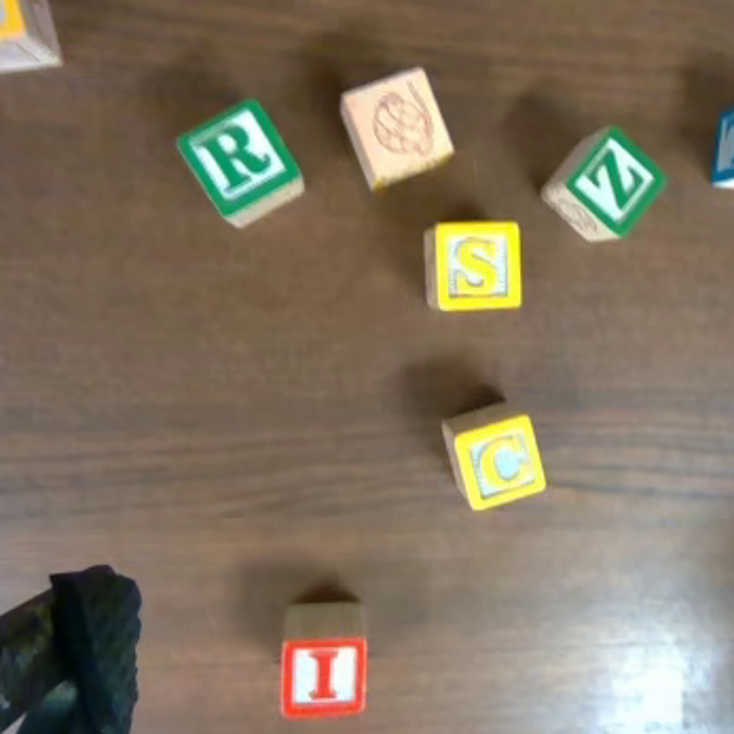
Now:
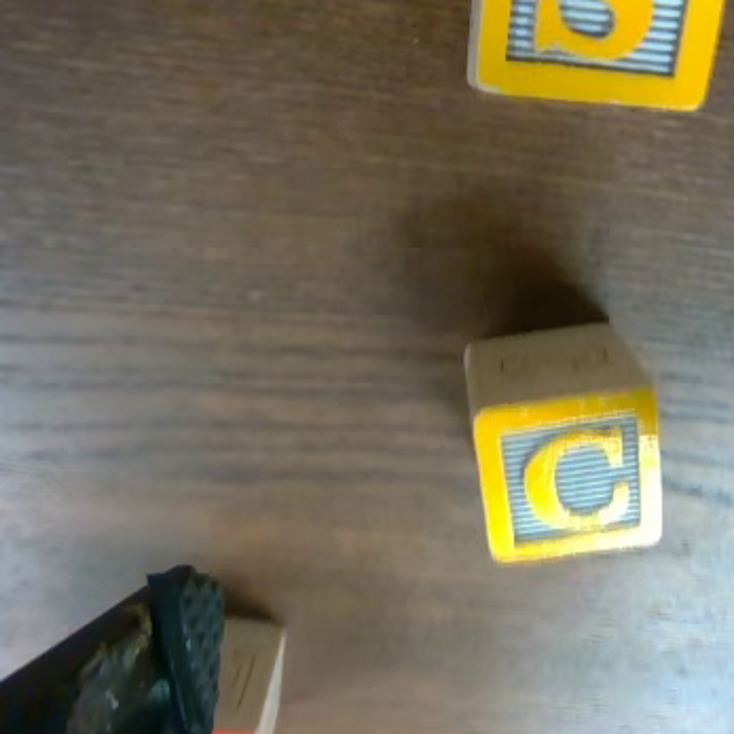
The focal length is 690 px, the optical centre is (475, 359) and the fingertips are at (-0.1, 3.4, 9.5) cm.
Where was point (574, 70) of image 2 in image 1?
[473, 298]
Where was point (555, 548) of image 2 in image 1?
[501, 499]
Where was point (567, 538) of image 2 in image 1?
[505, 493]
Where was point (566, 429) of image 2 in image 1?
[494, 439]
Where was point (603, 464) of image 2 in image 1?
[513, 454]
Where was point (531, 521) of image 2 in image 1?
[487, 487]
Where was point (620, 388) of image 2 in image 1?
[514, 418]
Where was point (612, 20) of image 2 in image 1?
[483, 279]
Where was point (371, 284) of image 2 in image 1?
[391, 398]
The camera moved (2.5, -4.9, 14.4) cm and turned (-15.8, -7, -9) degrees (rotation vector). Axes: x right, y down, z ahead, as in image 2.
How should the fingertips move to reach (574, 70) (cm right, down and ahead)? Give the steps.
In image 1: (473, 298)
Lens distortion: small
With the camera's turn undone = (473, 298) rotated by (15.8, 7, 9) degrees = (587, 103)
Disparity in y = 103 − 70 = 33 px
Pixels from centre = 103 − 359 = -256 px
Depth = (focal length × move down − pixels from centre × move ahead) ÷ disparity = (690 × (-4.9) − (-256) × 14.4) ÷ 33 = (-3381 − (-3686.4)) ÷ 33 = 305.4 ÷ 33 = 9.3 cm
Right of the camera = (x − centre x) × depth ÷ focal length = (574 − 475) × 9.3 ÷ 690 = 1.3 cm
Down from the camera = (y − centre y) × depth ÷ focal length = (70 − 359) × 9.3 ÷ 690 = -3.9 cm
Offset = (right, down, depth) − fingertips = (1.3, -3.9, 9.3) − (-0.1, 3.4, 9.5) = (1.4, -7.3, -0.2) cm
Between the fingers? no
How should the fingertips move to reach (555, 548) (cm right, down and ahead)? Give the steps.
In image 1: (501, 499)
Lens distortion: small
With the camera's turn undone = (501, 499) rotated by (15.8, 7, 9) degrees = (578, 317)
Disparity in y = 317 − 548 = -231 px
Pixels from centre = 317 − 359 = -42 px
Depth = (focal length × move down − pixels from centre × move ahead) ÷ disparity = (690 × (-4.9) − (-42) × 14.4) ÷ (-231) = (-3381 − (-604.8)) ÷ (-231) = -2776.2 ÷ (-231) = 12.0 cm
Right of the camera = (x − centre x) × depth ÷ focal length = (555 − 475) × 12.0 ÷ 690 = 1.4 cm
Down from the camera = (y − centre y) × depth ÷ focal length = (548 − 359) × 12.0 ÷ 690 = 3.3 cm
Offset = (right, down, depth) − fingertips = (1.4, 3.3, 12.0) − (-0.1, 3.4, 9.5) = (1.5, -0.1, 2.5) cm
Between the fingers? no
